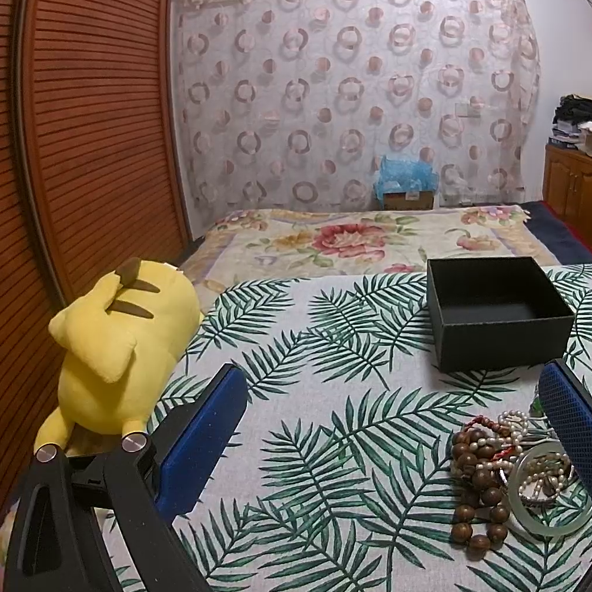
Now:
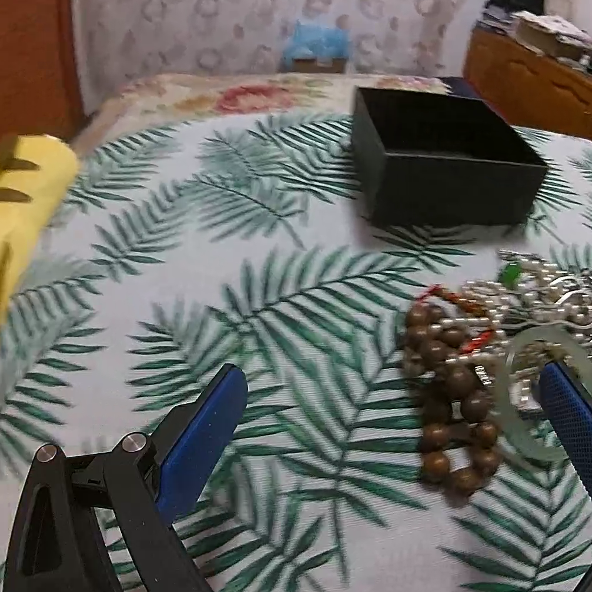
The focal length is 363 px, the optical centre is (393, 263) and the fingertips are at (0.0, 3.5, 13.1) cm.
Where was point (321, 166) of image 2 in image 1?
[404, 324]
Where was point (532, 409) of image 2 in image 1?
[541, 499]
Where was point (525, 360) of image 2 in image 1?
[540, 467]
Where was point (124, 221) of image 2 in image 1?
[253, 359]
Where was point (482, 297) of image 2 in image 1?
[510, 424]
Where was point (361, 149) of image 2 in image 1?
[433, 311]
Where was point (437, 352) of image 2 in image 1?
[469, 460]
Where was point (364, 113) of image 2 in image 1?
[433, 285]
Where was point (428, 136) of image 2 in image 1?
[485, 295]
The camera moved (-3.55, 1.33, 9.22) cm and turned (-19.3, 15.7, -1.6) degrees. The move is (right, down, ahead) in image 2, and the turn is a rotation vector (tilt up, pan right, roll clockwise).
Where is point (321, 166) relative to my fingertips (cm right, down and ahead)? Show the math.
Match in image 1: (404, 324)
Lens distortion: too large to triangulate
Estimated depth ~ 29.3 cm
Right of the camera ~ -6.0 cm
Down from the camera ~ -8.1 cm
Offset = (right, down, depth) - fingertips = (-6.0, -8.1, 29.3) - (0.0, 3.5, 13.1) = (-6.0, -11.6, 16.2) cm
Between the fingers? no
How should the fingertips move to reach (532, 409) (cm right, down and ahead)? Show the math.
Match in image 1: (541, 499)
Lens distortion: too large to triangulate
Estimated depth ~ 16.3 cm
Right of the camera ~ 7.1 cm
Down from the camera ~ 7.4 cm
Offset = (right, down, depth) - fingertips = (7.1, 7.4, 16.3) - (0.0, 3.5, 13.1) = (7.1, 3.9, 3.2) cm
Between the fingers? no
